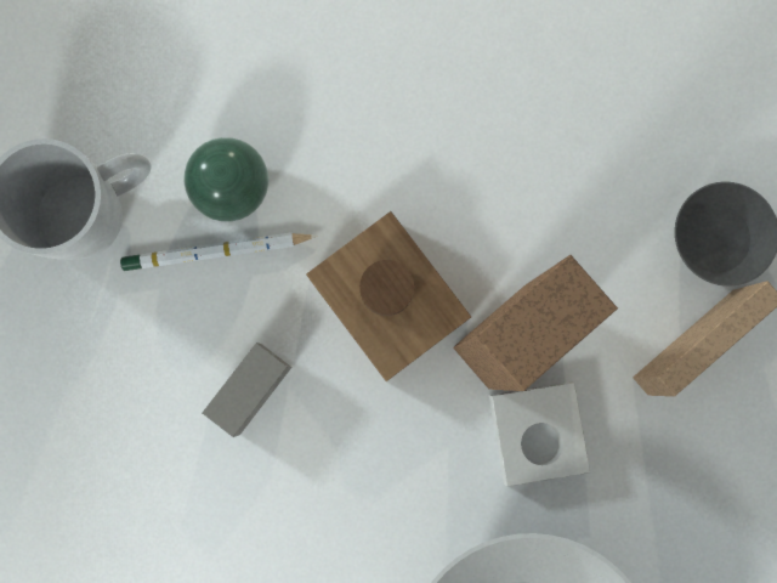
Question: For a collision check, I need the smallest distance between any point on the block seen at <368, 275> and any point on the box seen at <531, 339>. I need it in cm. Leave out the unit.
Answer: 0.8

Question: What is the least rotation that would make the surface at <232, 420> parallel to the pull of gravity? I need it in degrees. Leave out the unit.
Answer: 90

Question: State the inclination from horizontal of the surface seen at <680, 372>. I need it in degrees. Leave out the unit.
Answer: 0

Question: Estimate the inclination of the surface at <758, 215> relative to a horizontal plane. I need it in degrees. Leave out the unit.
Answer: 64

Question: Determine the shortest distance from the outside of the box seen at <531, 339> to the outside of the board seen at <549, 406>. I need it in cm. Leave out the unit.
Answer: 0.4

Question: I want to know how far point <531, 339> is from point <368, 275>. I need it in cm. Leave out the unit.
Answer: 15.4

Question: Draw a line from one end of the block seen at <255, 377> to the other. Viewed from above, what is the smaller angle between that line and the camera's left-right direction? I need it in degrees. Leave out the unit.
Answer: 53

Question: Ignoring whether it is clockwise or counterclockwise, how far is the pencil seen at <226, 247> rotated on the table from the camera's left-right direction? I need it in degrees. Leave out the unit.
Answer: 8

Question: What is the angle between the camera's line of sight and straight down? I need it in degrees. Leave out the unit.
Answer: 5

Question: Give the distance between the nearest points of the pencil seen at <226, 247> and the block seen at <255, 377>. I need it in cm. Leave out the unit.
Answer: 6.4

